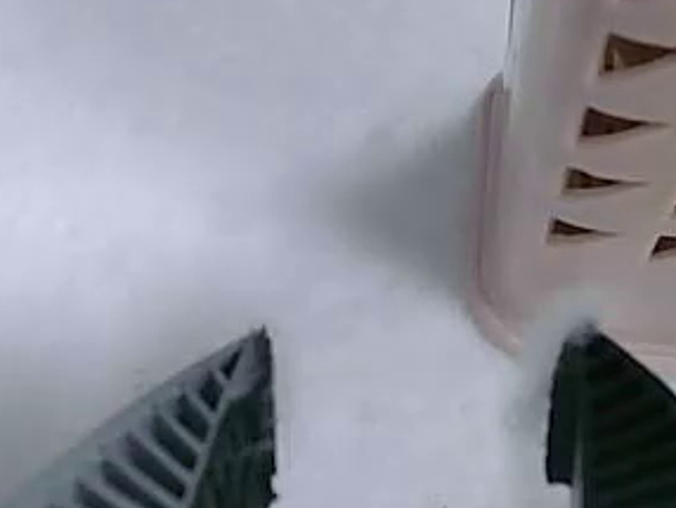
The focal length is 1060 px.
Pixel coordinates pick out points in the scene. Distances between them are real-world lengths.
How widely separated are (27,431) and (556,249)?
0.106 metres

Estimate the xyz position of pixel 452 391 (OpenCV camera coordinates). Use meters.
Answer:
(0.022, 0.026, 0.204)

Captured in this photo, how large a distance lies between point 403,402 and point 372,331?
15 millimetres

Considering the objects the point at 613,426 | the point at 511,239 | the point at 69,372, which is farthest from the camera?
the point at 69,372

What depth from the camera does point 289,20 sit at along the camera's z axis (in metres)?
0.245

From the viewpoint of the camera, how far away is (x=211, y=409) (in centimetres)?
11.7

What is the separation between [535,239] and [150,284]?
0.086 meters

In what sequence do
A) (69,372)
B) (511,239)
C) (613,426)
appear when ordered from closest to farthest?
(613,426)
(511,239)
(69,372)

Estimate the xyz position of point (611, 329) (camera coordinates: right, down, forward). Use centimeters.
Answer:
(4.9, 1.3, 19.2)

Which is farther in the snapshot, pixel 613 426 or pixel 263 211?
pixel 263 211

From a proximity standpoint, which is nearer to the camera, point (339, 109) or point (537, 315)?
point (537, 315)

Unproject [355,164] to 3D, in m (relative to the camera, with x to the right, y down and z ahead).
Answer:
(0.004, -0.019, 0.227)

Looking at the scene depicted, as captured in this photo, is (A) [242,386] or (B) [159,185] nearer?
(A) [242,386]

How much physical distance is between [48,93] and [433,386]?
109 millimetres

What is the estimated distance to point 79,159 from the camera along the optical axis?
231 millimetres

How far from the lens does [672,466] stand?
103mm

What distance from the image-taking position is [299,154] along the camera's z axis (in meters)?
0.229

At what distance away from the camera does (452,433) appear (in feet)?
0.659

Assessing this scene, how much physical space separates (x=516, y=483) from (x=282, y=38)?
11.1 cm

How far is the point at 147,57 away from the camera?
24.2cm

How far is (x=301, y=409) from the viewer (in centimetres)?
20.4

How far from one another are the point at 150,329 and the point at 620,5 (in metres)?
0.128

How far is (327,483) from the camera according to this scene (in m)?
0.198
